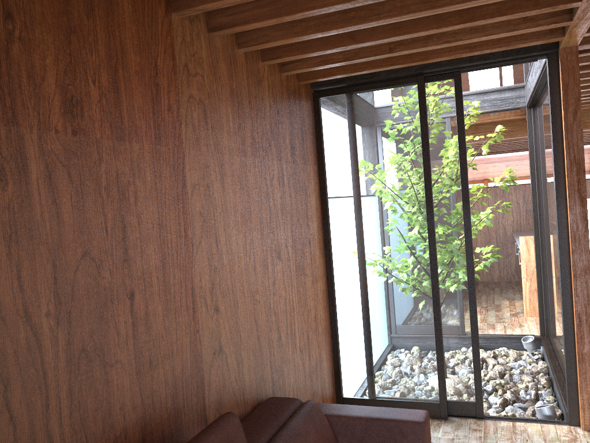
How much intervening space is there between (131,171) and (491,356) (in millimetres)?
4227

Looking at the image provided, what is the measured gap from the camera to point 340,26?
2355mm

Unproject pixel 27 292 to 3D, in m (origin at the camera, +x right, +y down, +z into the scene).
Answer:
(-0.71, 0.18, 1.32)

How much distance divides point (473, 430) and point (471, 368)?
0.38 metres

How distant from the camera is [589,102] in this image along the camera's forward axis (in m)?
5.25

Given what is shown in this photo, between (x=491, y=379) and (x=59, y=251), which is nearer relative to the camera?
(x=59, y=251)

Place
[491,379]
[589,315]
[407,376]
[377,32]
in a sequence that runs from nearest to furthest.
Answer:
[377,32] → [589,315] → [407,376] → [491,379]

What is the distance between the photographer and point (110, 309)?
62.8 inches

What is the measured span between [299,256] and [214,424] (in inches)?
58.3

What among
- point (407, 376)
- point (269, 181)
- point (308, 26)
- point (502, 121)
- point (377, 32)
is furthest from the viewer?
point (502, 121)

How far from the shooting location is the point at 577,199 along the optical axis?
3032 millimetres

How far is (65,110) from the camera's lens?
1474 mm

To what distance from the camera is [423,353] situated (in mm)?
3441

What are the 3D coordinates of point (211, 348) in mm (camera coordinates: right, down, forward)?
(-385, 516, 2134)

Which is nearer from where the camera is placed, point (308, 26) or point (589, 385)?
point (308, 26)

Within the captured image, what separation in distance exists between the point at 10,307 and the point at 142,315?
512 millimetres

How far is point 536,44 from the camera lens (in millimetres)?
2870

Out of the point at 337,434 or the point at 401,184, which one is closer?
the point at 337,434

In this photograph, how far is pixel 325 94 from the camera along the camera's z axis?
3553 mm

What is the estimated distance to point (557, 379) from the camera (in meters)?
3.90

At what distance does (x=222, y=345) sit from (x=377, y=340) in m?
1.61

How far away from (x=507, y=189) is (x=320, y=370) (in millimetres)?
1870

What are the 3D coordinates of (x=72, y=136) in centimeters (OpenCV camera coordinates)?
(-67, -26, 149)
